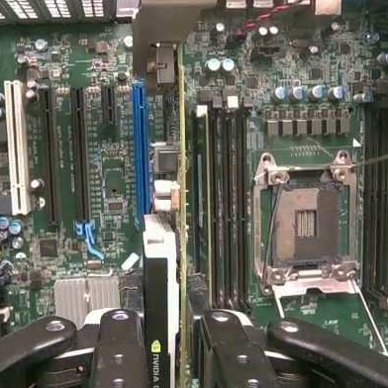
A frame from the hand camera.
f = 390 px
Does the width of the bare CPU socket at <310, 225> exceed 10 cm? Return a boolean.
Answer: False
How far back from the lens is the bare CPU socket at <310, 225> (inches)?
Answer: Approximately 11.0 in.
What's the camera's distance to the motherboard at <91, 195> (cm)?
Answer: The camera is 26.9 cm from the motherboard at <91, 195>.
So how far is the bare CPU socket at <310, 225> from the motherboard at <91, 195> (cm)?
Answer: 15.8 cm
